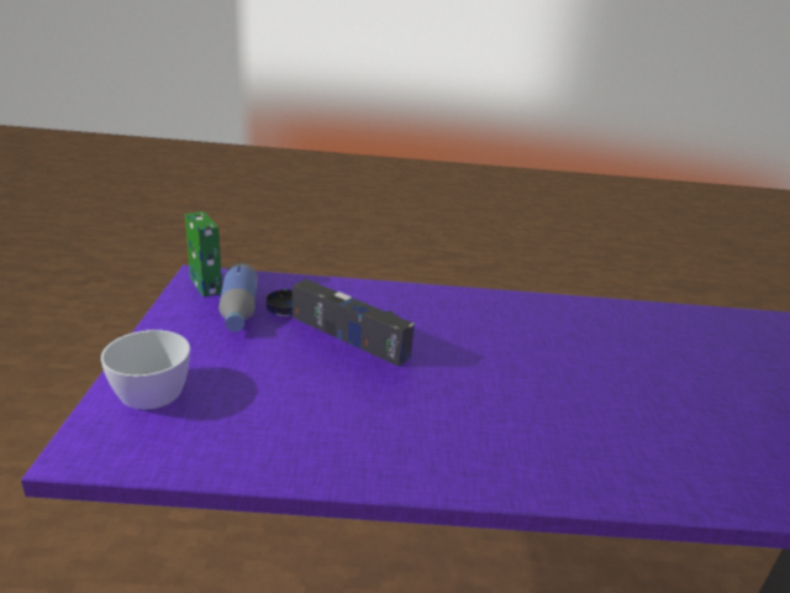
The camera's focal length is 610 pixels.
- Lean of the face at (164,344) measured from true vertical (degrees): 9 deg
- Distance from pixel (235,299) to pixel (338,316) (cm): 17.4 centimetres
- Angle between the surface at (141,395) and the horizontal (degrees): 75 deg
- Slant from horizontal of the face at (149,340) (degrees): 83 deg
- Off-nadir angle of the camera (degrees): 62 deg
